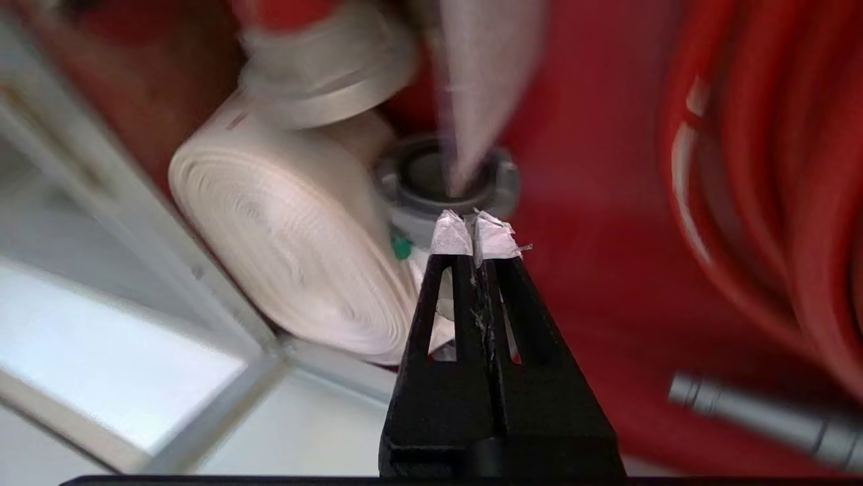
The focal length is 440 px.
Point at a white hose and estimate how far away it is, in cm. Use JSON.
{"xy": [271, 187], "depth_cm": 28.5}
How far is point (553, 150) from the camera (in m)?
0.336
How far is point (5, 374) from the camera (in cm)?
63.9
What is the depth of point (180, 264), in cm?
36.1
